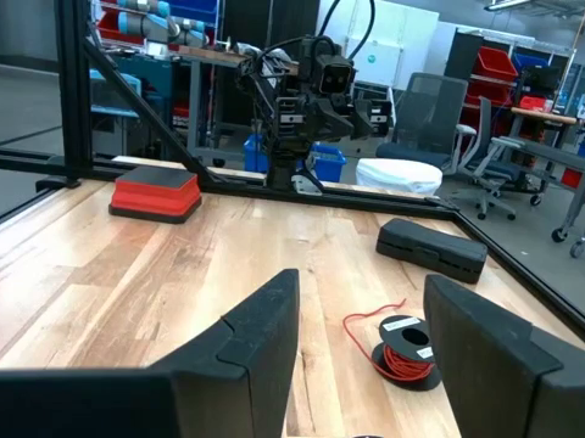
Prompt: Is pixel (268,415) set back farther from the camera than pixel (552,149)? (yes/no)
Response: No.

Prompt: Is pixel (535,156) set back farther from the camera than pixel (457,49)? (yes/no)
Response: No.

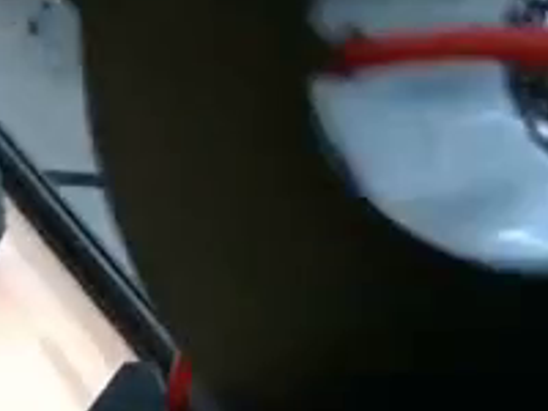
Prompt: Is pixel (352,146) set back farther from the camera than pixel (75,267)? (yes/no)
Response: No.

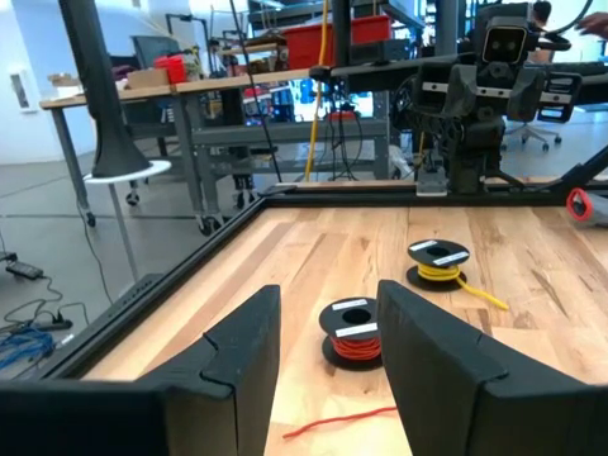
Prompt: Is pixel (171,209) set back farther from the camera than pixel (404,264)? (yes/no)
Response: Yes.

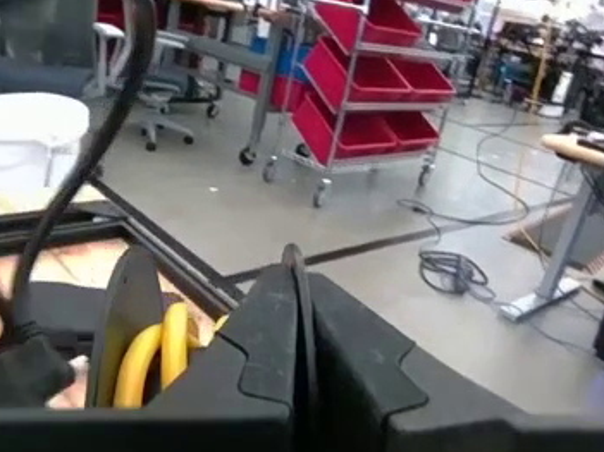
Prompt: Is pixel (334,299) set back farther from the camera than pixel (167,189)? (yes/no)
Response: No.

